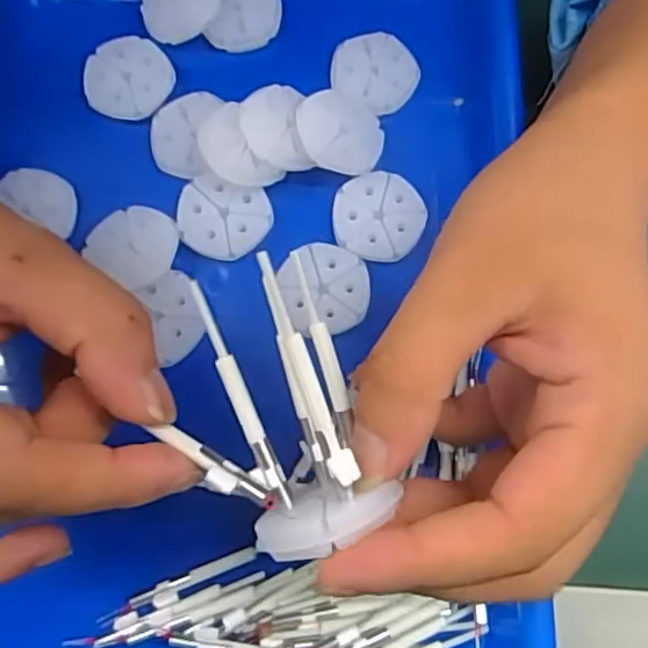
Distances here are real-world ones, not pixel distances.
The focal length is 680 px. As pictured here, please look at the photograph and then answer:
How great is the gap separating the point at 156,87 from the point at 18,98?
2.68 inches

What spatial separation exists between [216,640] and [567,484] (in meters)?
0.150

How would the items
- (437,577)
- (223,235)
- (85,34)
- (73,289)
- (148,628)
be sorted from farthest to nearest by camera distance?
(85,34) > (223,235) > (148,628) > (73,289) > (437,577)

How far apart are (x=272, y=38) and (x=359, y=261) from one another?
0.381 feet

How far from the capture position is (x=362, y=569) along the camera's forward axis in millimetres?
162

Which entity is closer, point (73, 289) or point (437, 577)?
point (437, 577)

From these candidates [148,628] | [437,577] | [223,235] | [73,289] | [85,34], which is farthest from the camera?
[85,34]

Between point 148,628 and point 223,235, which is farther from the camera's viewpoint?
point 223,235

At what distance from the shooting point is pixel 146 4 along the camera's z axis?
31.0cm

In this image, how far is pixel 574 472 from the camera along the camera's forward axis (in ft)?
0.515

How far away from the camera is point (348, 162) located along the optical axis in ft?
0.919

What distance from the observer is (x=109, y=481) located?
17.7 cm

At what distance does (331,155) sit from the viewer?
280mm

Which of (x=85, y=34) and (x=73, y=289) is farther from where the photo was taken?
(x=85, y=34)

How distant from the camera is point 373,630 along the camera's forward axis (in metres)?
0.239

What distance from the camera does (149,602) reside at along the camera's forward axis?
0.852 feet

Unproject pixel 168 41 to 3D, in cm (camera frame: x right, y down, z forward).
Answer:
(-6.8, -12.7, 30.7)

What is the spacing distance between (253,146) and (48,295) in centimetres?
12.1

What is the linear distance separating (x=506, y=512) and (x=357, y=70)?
0.692ft

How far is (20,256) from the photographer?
19.0 cm

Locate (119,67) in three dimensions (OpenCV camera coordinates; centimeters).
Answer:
(-8.9, -11.3, 30.4)

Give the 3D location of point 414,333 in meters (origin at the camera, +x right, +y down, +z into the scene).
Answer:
(0.023, 0.002, 0.168)
